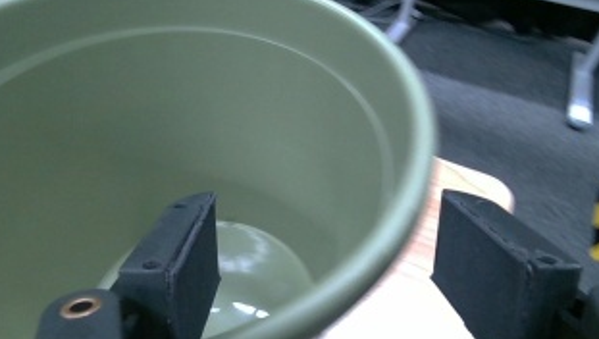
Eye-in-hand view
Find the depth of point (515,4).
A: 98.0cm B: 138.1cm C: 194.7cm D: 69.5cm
C

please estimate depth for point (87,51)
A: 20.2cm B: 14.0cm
A

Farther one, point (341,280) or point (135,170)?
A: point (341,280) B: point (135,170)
B

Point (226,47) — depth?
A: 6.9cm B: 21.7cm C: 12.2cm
B

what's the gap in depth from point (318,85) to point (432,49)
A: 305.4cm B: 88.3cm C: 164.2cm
C

